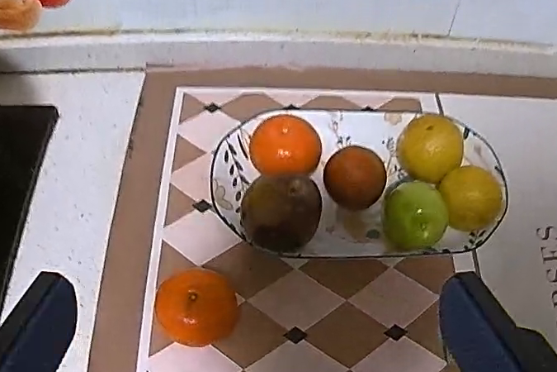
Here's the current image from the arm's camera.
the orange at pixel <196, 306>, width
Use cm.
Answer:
Approx. 6.5 centimetres
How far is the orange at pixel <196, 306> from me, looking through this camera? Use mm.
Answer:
Approx. 357 millimetres
